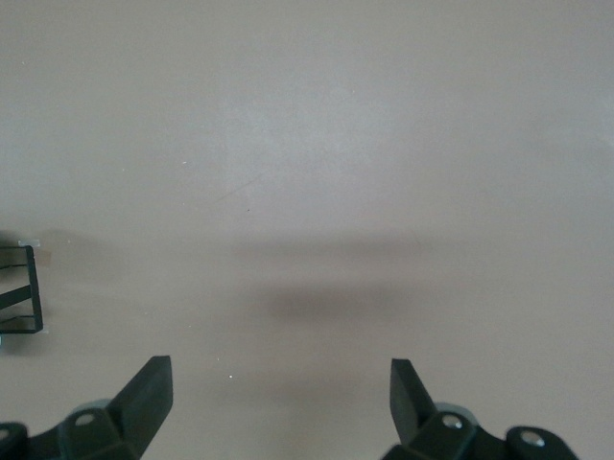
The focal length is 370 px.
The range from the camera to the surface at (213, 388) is 56.8 cm.
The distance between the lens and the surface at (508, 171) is 52.1 cm.
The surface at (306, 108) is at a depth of 51.1 cm.
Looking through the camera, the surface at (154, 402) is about 13.4 cm away.
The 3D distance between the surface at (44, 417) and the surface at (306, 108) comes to 62.0 cm.
